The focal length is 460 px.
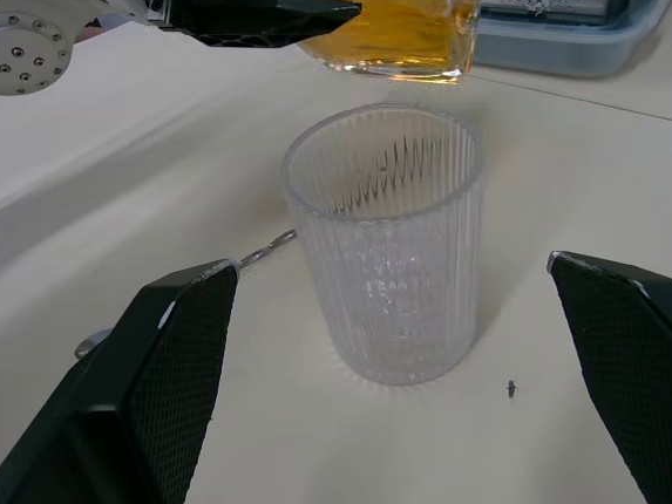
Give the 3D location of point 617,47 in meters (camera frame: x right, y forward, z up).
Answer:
(0.197, 0.308, 0.143)

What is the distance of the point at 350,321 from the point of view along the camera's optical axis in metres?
0.173

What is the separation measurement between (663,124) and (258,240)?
0.853 ft

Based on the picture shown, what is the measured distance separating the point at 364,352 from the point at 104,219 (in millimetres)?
218

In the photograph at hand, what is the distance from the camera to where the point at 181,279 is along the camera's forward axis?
8.0 cm

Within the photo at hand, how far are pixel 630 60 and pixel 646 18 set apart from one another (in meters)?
0.031

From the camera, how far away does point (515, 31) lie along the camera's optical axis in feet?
1.064

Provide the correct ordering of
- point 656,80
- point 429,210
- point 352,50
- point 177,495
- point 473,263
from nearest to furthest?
point 177,495 → point 429,210 → point 473,263 → point 352,50 → point 656,80

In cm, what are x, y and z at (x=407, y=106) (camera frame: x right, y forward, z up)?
(2.8, 17.5, 5.6)

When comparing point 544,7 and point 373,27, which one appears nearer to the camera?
point 373,27

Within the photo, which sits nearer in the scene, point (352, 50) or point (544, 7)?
point (352, 50)

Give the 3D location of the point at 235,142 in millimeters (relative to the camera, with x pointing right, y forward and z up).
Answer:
(-77, 355, 84)

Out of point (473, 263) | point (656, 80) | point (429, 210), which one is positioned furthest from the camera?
point (656, 80)

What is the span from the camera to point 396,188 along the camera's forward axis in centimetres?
19.2

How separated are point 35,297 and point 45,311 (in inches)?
0.66

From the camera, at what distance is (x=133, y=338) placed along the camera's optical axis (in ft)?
0.216

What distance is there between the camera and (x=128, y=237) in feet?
0.961

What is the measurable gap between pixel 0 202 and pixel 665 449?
0.413 meters

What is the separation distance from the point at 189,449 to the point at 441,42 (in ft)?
0.620

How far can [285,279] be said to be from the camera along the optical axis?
244 mm

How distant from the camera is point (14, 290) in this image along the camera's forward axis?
0.899 ft

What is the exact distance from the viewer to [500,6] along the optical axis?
34.4cm

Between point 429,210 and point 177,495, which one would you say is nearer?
point 177,495
